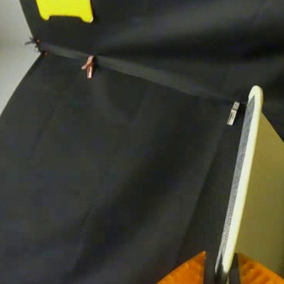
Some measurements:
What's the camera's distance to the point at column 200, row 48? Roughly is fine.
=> 88 cm
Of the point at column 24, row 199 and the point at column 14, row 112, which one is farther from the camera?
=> the point at column 14, row 112
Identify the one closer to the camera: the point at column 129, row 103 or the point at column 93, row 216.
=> the point at column 93, row 216
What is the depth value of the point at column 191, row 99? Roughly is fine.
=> 107 cm
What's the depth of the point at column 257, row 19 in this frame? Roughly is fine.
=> 66 cm
